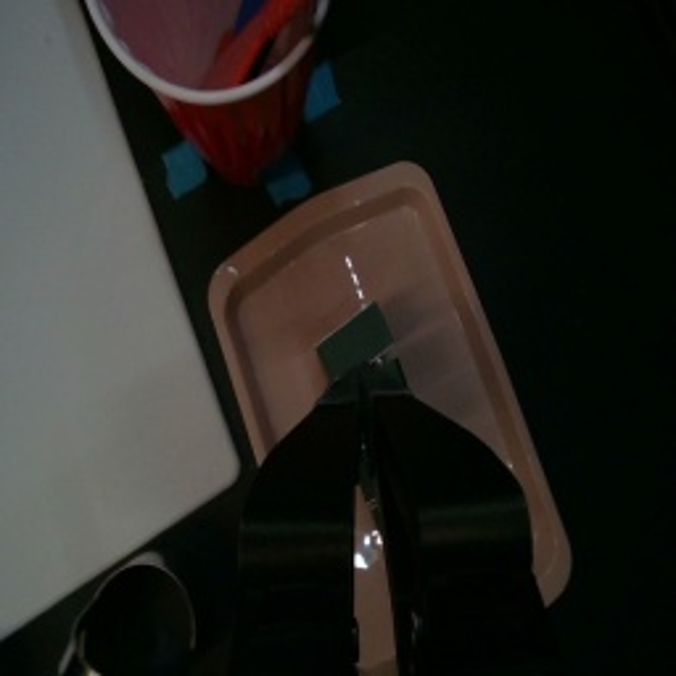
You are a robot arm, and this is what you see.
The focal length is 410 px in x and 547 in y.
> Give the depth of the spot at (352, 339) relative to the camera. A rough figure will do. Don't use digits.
Twenty-three centimetres.
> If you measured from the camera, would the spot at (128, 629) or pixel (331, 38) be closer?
The spot at (128, 629).
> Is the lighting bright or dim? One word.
Dim
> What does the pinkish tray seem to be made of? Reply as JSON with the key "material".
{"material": "plastic"}
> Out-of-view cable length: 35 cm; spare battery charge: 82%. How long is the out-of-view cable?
35 cm
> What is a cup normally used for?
A cup is normally used for holding drinks.
